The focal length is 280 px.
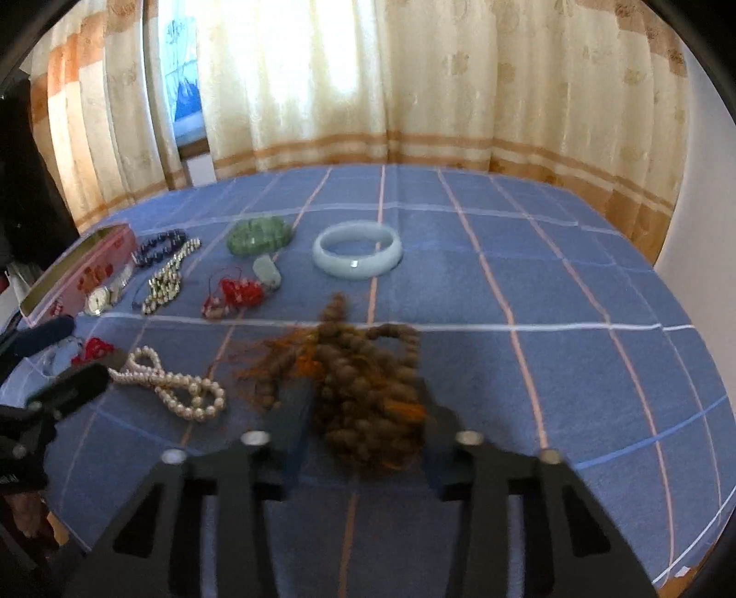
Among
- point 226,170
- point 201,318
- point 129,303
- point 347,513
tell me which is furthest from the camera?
point 226,170

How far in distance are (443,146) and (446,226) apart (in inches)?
22.50

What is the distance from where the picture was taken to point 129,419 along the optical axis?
0.124 m

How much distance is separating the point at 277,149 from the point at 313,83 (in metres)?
0.227

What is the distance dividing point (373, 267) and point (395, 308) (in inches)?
1.49

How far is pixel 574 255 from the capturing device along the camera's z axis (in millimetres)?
226

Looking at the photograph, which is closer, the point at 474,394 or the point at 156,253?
the point at 474,394

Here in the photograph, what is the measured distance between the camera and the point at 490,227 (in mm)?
268

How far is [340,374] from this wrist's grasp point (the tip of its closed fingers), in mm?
19

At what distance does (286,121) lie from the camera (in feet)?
2.127

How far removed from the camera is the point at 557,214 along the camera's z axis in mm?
301

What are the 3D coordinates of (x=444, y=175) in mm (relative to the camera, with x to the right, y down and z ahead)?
(137, -224, 401)

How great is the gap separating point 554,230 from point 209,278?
0.377 m

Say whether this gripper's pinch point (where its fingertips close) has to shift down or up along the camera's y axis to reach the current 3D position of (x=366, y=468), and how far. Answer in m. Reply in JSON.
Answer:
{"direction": "down", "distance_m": 0.030}

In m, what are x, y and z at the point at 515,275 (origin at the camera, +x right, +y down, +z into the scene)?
(0.129, -0.032, 0.205)

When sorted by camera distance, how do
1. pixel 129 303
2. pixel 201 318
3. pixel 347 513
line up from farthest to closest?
pixel 129 303 > pixel 201 318 > pixel 347 513

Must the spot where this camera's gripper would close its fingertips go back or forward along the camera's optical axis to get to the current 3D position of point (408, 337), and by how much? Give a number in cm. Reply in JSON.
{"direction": "forward", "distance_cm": 2.9}

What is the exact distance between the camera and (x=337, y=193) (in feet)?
1.155

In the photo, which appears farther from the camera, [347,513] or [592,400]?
[592,400]

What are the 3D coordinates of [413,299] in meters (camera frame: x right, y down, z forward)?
(0.038, -0.010, 0.190)

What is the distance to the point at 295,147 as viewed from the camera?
0.702 metres

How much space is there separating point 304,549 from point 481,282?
20.3cm

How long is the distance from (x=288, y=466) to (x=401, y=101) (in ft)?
2.759

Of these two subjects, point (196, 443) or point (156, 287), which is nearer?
point (196, 443)

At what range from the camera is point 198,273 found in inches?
9.40

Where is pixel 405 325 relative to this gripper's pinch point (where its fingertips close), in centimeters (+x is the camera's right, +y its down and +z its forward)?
(2.7, -3.0, 4.0)

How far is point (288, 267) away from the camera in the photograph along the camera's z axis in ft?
0.756
